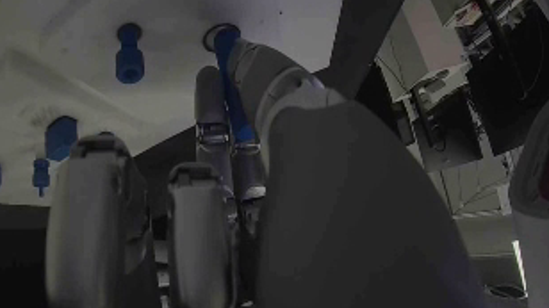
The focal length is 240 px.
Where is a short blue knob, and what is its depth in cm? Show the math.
Location: (132, 54)
Endpoints: (130, 24), (130, 84)
Apparent size = 84 - 24 = 60 px
True size ≈ 2.4 cm
Depth = focal length × true size / apparent size = 240 × 2.4 / 60 = 9.6 cm
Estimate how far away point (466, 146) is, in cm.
124.8
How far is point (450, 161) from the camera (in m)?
1.349
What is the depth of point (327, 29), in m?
0.177
